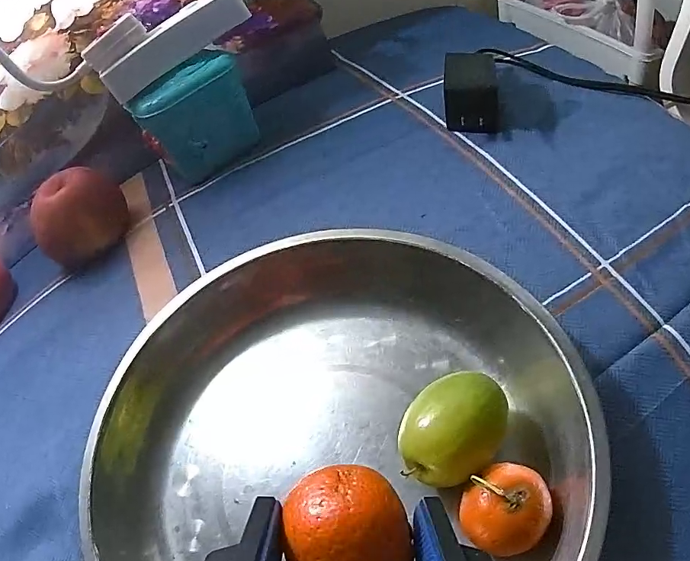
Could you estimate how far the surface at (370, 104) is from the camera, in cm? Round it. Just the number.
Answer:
37
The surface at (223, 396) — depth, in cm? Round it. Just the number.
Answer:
23
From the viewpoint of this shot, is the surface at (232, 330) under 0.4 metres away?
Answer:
Yes.
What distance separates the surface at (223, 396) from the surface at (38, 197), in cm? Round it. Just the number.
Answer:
22
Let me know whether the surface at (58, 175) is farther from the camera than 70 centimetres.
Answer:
No.
